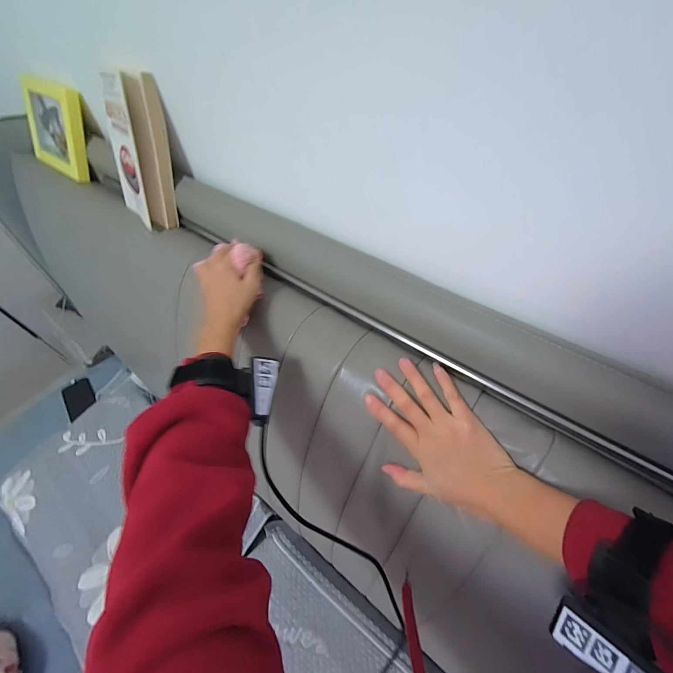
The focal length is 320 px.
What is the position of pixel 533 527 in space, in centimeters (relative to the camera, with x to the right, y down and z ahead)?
(15.9, 15.4, 26.2)

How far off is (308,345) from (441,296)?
0.534 feet

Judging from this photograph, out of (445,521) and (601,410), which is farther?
(445,521)

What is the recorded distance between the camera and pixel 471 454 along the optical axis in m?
0.30

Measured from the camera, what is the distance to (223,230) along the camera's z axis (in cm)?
50.9

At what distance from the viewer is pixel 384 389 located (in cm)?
35.4

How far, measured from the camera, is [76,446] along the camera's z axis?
0.82 m

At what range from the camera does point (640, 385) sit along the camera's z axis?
0.876ft

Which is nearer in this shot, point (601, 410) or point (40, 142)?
point (601, 410)

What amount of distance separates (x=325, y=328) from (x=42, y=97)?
2.650 feet

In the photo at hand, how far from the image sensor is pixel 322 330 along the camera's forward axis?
15.60 inches

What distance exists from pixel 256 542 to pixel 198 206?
2.198ft

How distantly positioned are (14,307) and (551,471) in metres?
1.99

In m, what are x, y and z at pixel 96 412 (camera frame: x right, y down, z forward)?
(-0.646, 0.206, 0.875)

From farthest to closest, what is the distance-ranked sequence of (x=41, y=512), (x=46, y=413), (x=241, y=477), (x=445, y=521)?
1. (x=46, y=413)
2. (x=41, y=512)
3. (x=445, y=521)
4. (x=241, y=477)

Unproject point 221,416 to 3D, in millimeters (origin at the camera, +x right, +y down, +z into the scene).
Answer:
(-98, 68, 275)

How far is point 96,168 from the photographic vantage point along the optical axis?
2.197 feet

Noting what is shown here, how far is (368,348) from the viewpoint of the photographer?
0.39 m

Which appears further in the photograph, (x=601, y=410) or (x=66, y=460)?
(x=66, y=460)

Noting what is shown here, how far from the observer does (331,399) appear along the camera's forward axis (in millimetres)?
391

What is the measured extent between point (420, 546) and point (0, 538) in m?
1.43

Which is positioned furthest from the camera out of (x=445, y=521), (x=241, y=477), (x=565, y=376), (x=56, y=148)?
(x=56, y=148)

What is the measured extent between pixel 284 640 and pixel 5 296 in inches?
67.23
